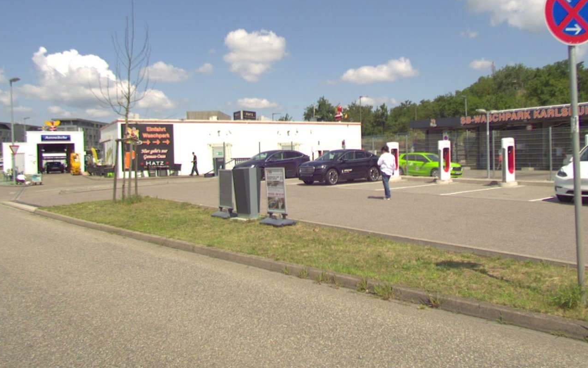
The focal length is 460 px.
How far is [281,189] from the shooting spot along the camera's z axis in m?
9.34

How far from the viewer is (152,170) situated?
3692 centimetres

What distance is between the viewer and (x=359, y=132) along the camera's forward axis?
46292 millimetres

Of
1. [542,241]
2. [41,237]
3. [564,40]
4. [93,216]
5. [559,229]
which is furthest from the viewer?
[93,216]

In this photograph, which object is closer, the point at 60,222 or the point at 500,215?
the point at 500,215

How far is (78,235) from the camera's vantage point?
10.6 m

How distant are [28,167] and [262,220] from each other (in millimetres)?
47871

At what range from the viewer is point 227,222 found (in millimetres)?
10676

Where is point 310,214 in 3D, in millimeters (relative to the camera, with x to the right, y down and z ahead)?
(443, 763, 11974)

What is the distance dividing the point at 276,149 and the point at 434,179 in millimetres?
21622

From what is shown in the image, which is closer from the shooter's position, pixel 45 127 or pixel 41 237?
pixel 41 237

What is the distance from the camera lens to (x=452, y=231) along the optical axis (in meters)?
8.82

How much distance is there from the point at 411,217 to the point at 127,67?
935cm

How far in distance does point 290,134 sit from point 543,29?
1518 inches

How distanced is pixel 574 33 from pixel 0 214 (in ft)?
57.3

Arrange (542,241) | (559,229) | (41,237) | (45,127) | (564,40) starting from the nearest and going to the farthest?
1. (564,40)
2. (542,241)
3. (559,229)
4. (41,237)
5. (45,127)

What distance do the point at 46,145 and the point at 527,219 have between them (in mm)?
51325

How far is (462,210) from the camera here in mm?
11772

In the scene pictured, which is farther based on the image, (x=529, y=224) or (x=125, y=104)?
(x=125, y=104)

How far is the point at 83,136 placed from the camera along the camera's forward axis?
170 feet

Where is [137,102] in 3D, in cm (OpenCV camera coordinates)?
(-478, -242, 1412)

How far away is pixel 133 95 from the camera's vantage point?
13.8 metres

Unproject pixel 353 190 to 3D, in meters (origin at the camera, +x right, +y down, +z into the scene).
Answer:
(2.44, 0.24, 18.78)
